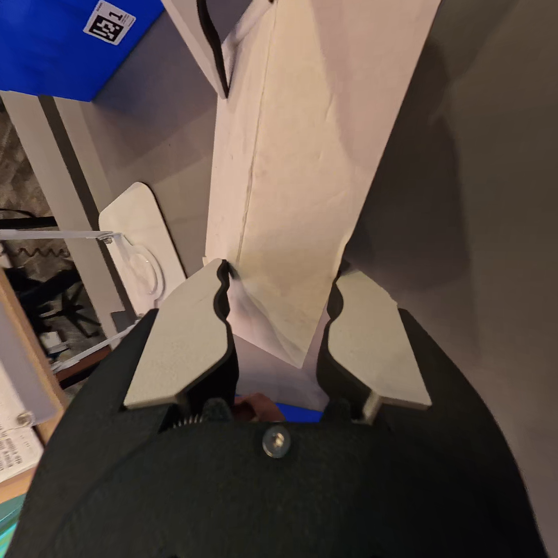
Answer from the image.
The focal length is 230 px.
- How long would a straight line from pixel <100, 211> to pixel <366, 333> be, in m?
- 0.459 metres
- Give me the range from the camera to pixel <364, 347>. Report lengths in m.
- 0.074 metres
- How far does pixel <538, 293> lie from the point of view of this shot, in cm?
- 14.6 centimetres
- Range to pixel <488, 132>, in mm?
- 136 millimetres
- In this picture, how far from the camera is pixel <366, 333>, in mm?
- 79 millimetres
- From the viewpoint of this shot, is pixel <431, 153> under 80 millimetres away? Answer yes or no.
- no
